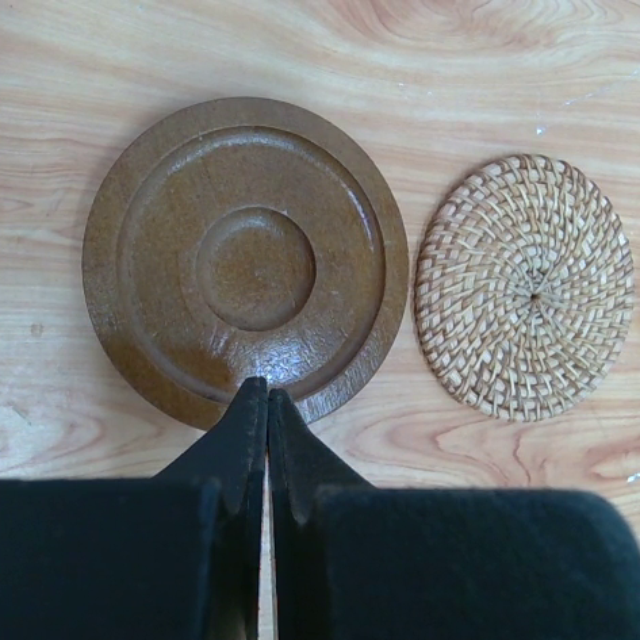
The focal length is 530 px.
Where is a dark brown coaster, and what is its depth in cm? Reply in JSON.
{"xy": [248, 250], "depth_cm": 17.5}
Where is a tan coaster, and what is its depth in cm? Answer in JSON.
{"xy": [524, 301], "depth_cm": 21.0}
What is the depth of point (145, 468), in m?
0.18
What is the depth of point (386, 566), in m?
0.03
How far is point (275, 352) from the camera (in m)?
0.18
